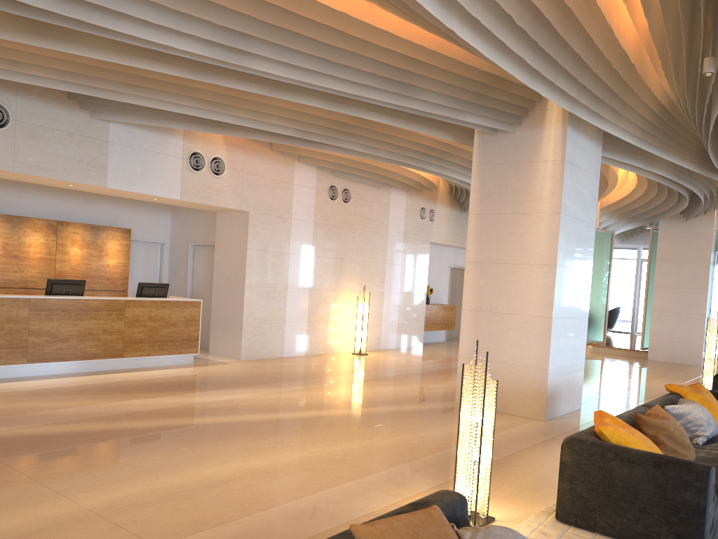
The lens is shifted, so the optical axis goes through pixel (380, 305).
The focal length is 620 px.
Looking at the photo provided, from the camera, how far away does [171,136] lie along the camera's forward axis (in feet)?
31.1

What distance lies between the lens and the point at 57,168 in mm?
8193

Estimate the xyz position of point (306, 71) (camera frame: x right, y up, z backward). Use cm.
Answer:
(-74, 236, -626)

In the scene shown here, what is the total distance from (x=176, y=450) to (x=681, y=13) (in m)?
5.40

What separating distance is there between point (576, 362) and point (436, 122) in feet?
12.0

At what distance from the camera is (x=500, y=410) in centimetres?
783

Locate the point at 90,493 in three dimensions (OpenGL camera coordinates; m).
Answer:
(-1.96, -1.26, -4.19)

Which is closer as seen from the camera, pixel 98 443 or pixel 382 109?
pixel 98 443

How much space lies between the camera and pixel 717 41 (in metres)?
5.57

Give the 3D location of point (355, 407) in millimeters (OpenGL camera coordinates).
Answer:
(-300, -1240, -7565)

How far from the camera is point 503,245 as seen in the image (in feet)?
25.7

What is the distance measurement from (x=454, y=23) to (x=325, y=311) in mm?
8284

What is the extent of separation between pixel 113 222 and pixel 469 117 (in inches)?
291

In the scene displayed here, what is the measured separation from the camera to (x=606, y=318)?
17631 millimetres

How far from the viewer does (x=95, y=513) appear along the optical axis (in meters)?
3.86

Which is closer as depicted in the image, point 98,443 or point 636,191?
point 98,443

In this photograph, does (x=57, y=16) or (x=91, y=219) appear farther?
(x=91, y=219)

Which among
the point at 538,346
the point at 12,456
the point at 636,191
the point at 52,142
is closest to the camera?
the point at 12,456

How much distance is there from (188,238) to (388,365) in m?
4.64

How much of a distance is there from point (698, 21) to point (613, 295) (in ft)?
57.7

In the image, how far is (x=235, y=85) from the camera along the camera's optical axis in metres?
6.66

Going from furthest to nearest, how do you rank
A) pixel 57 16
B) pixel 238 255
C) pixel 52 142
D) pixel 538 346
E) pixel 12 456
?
pixel 238 255
pixel 52 142
pixel 538 346
pixel 57 16
pixel 12 456

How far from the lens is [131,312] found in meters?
9.19
